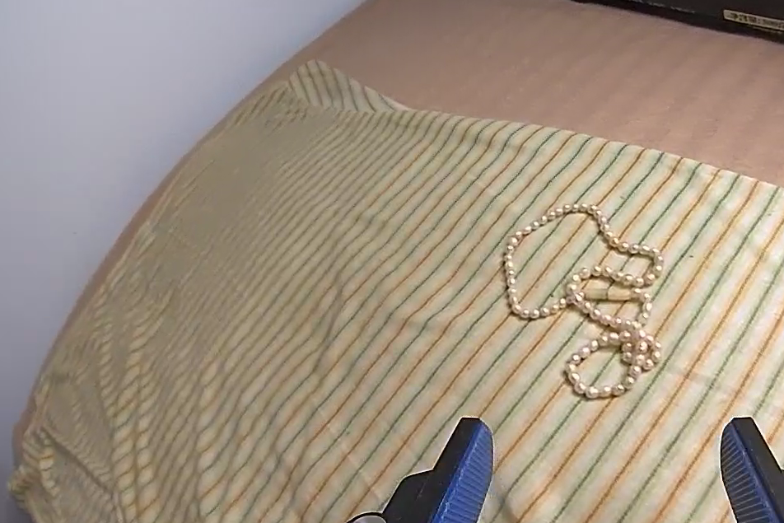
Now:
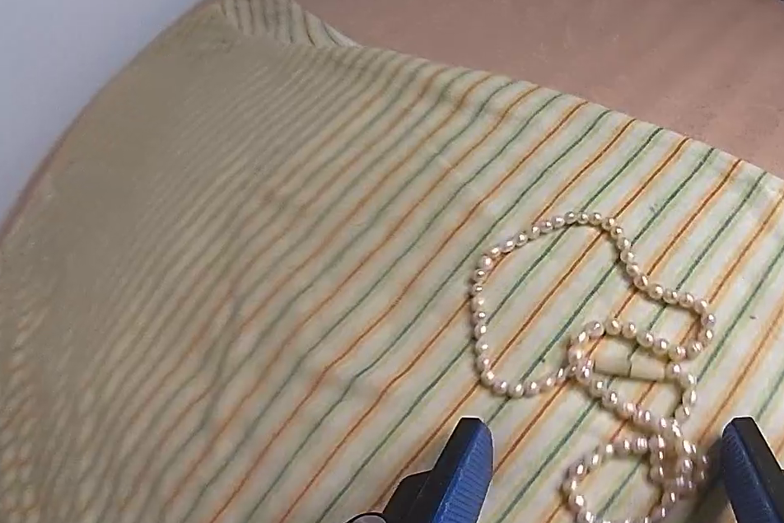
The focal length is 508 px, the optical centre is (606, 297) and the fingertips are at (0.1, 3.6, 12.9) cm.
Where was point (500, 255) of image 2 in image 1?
[522, 236]
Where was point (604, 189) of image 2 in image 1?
[589, 189]
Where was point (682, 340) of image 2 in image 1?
[642, 274]
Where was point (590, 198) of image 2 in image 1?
[579, 195]
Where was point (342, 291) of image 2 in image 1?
[417, 270]
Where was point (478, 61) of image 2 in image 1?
[498, 113]
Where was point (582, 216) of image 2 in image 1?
[575, 206]
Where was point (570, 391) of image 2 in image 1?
[569, 312]
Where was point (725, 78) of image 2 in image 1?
[678, 102]
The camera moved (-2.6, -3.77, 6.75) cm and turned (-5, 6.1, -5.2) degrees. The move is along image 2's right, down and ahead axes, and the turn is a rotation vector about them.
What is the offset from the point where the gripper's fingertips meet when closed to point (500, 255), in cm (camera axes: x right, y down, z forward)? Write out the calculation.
Same point in image 1: (522, 236)
Lens distortion: small
Corrected for the turn = (522, 236) rotated by (5, -6.1, 5.2) degrees = (472, 178)
Disparity in y = 178 - 255 = -77 px
Pixels from centre = 178 - 297 = -119 px
Depth = (focal length * move down - pixels from centre * move ahead) / disparity = (508 * (-3.77) - (-119) * 6.75) / (-77) = (-1915.16 - (-803.25)) / (-77) = -1111.91 / (-77) = 14.4 cm
Right of the camera = (x - centre x) * depth / focal length = (500 - 606) * 14.4 / 508 = -3.0 cm
Down from the camera = (y - centre y) * depth / focal length = (255 - 297) * 14.4 / 508 = -1.2 cm
From the fingertips = (right, down, depth) - fingertips = (-3.0, -1.2, 14.4) - (0.1, 3.6, 12.9) = (-3.1, -4.8, 1.5) cm
Would the fingertips close on that exact spot? no
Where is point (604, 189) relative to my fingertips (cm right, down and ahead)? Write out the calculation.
Same point in image 1: (589, 189)
Lens distortion: small
Corrected for the turn = (589, 189) rotated by (5, -6.1, 5.2) degrees = (546, 137)
Disparity in x = 546 - 604 = -58 px
Pixels from centre = 546 - 606 = -60 px
Depth = (focal length * move right - pixels from centre * move ahead) / disparity = (508 * (-2.6) - (-60) * 6.75) / (-58) = (-1320.8 - (-405)) / (-58) = -915.8 / (-58) = 15.8 cm
Right of the camera = (x - centre x) * depth / focal length = (604 - 606) * 15.8 / 508 = -0.1 cm
Down from the camera = (y - centre y) * depth / focal length = (189 - 297) * 15.8 / 508 = -3.4 cm
From the fingertips = (right, down, depth) - fingertips = (-0.1, -3.4, 15.8) - (0.1, 3.6, 12.9) = (-0.2, -7.0, 2.9) cm
Would the fingertips close on that exact spot? no
